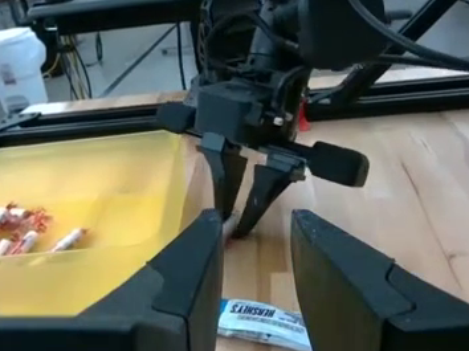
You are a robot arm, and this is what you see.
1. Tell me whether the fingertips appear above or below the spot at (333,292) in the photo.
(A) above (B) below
(A)
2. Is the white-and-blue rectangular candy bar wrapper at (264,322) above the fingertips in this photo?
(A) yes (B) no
(B)
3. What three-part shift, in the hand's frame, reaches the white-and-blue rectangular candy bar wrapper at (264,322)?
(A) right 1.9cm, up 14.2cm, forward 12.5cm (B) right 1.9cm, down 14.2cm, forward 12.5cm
(B)
